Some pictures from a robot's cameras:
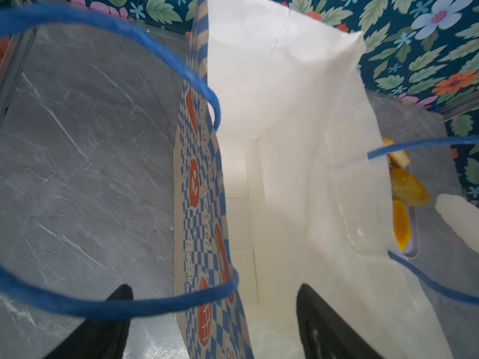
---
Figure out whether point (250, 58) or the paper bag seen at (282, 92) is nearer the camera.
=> point (250, 58)
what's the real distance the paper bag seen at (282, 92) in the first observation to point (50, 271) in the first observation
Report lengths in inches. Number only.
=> 16.1
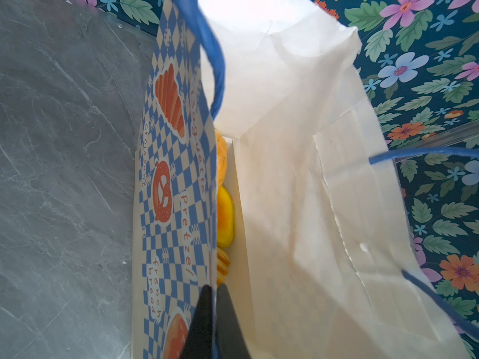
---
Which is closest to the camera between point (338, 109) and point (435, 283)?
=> point (338, 109)
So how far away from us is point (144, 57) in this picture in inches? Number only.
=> 14.9
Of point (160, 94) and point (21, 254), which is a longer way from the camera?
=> point (21, 254)
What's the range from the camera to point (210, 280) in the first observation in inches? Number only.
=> 6.7
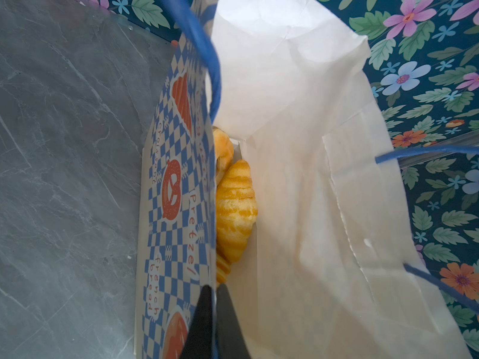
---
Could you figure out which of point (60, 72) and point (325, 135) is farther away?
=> point (60, 72)
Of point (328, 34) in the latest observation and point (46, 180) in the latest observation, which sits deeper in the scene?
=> point (46, 180) in the latest observation
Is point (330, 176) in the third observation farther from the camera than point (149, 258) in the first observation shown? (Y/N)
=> N.
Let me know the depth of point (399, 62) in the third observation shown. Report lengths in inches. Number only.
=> 19.0
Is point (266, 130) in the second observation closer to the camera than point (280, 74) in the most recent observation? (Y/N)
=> N.
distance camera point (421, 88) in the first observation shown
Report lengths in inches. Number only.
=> 26.8
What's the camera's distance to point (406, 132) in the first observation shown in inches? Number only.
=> 25.6
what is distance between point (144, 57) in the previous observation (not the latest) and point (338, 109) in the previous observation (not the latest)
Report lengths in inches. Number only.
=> 14.9
